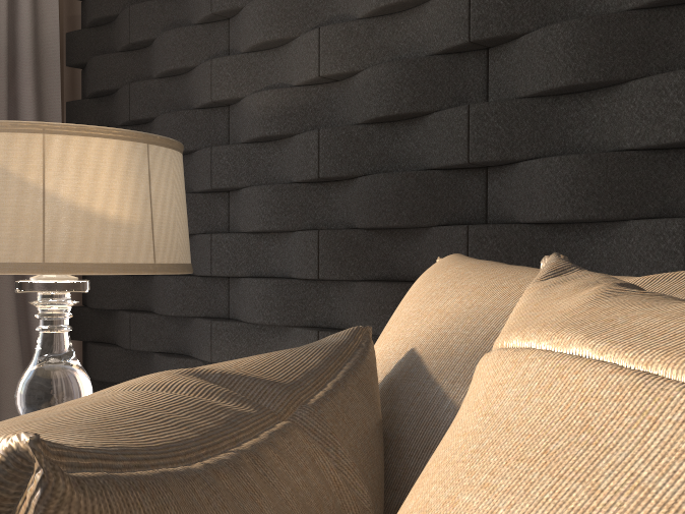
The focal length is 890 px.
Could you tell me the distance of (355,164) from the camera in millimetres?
1723

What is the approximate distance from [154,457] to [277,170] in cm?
166

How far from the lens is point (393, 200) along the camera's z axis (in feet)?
5.28

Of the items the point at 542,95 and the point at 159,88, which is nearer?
the point at 542,95

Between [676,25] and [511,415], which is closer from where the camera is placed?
[511,415]

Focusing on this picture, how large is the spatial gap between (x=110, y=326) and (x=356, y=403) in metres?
2.07

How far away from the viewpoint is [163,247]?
1.49 metres

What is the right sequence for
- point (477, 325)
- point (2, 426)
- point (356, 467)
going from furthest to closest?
point (477, 325), point (356, 467), point (2, 426)

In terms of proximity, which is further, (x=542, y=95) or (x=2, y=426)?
(x=542, y=95)

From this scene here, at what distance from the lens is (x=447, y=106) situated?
155 centimetres

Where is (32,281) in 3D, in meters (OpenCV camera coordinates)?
(-0.51, 0.04, 1.53)

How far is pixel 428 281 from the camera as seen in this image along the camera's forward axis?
844 millimetres

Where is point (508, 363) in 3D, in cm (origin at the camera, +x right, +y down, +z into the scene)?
(7, 5, 39)

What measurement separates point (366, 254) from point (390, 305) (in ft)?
0.45

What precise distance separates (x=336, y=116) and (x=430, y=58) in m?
0.30

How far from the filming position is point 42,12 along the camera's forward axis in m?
2.77

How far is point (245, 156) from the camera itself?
2.02m

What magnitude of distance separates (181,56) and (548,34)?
1113mm

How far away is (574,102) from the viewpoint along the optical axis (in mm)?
1355

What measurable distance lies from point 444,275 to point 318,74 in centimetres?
104

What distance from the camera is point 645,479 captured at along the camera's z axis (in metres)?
0.25

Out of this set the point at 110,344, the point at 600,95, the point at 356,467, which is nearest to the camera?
the point at 356,467

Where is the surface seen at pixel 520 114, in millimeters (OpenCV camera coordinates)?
(284, -226, 1412)
